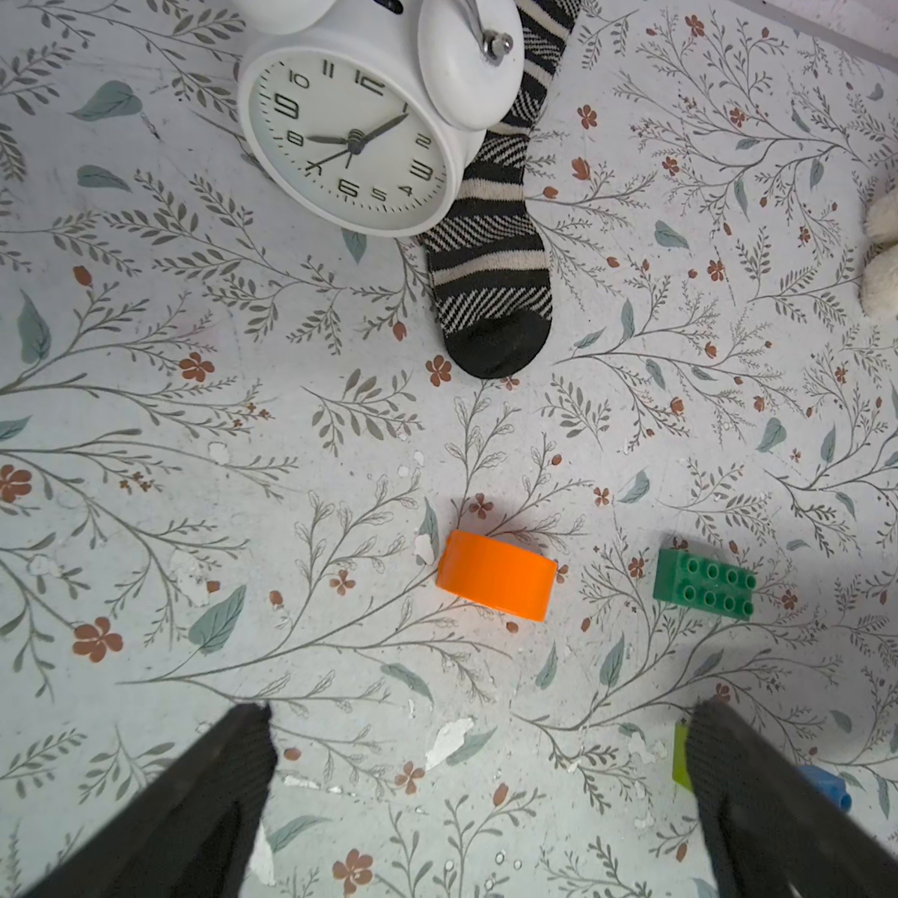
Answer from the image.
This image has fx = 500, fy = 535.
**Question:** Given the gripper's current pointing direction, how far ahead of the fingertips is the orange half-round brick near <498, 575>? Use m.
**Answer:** 0.141 m

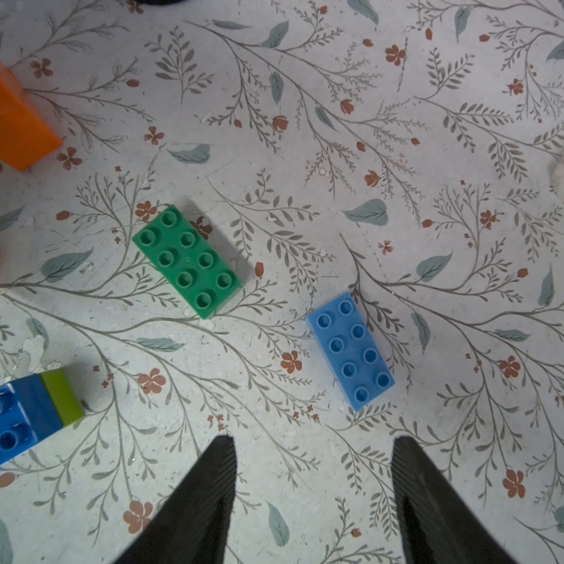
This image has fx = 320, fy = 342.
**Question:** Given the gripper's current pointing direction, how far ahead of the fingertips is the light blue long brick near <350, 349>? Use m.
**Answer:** 0.099 m

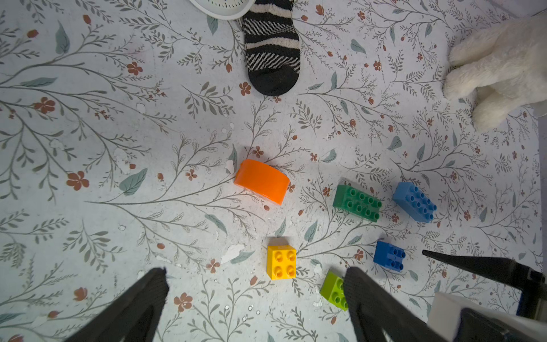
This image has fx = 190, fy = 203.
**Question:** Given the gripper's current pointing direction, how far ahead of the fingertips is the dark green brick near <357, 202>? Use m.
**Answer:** 0.154 m

